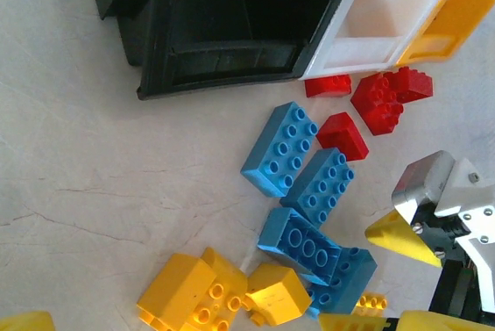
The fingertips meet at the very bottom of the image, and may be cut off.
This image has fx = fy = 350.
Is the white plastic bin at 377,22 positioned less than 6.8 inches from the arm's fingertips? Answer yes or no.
No

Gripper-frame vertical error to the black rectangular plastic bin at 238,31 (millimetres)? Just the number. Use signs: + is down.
-72

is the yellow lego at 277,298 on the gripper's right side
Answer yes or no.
Yes

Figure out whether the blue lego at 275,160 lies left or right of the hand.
right

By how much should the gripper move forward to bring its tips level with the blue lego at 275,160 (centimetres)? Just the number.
15.7

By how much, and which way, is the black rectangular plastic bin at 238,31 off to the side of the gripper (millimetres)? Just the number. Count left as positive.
-11

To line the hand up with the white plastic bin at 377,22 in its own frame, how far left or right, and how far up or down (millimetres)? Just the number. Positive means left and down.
(-134, -80)

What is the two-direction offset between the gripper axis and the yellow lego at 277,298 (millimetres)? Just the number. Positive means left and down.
(-35, 86)

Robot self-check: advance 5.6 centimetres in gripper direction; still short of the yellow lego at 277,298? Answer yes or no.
Yes

